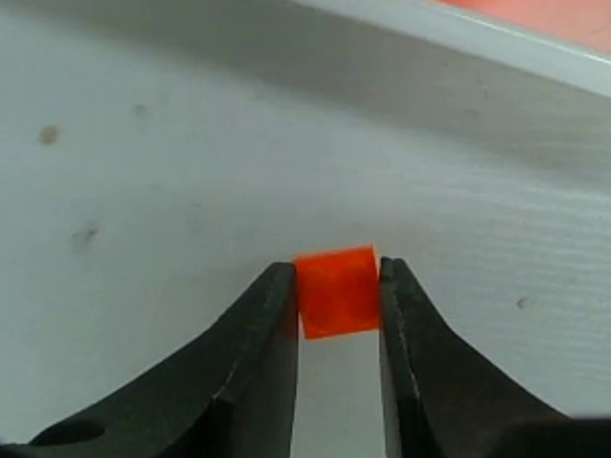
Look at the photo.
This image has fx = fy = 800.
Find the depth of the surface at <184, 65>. about 19.6 cm
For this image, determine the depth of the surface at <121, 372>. about 20.9 cm
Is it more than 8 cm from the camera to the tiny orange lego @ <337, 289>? yes
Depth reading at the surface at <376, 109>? about 18.9 cm
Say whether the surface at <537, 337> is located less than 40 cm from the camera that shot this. yes
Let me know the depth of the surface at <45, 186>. about 20.6 cm
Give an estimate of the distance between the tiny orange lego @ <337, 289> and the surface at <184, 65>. about 7.7 cm
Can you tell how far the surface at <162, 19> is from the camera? about 19.5 cm
